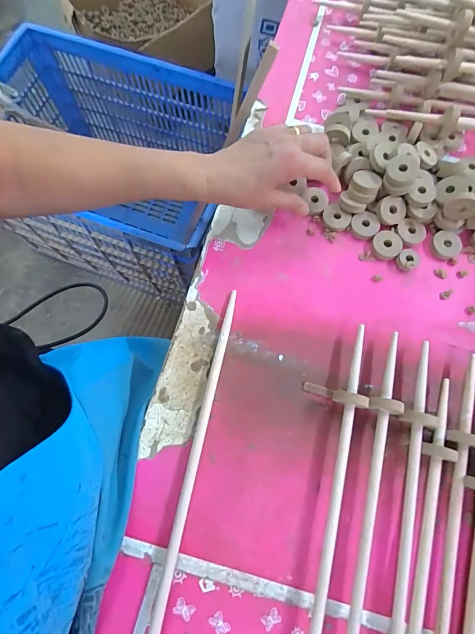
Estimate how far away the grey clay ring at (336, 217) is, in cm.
42.7
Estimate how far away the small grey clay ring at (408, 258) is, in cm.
41.3
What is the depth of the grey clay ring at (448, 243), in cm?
41.9
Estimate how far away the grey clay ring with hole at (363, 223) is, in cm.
42.5
